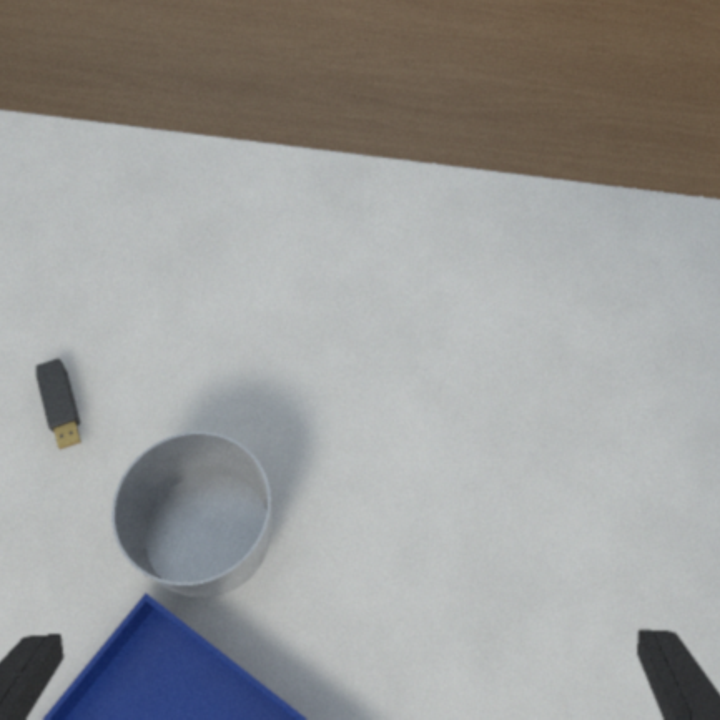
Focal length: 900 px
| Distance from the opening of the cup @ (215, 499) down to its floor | 0.051 m |
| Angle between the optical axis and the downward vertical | 25 degrees |
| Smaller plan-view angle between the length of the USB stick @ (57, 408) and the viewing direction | 21 degrees |
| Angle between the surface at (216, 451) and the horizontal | 86 degrees |
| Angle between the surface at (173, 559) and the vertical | 90 degrees |
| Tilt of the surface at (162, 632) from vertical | 90 degrees |
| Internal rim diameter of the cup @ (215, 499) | 0.074 m |
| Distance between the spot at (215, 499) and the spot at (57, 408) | 0.105 m |
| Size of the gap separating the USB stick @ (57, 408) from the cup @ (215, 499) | 0.055 m |
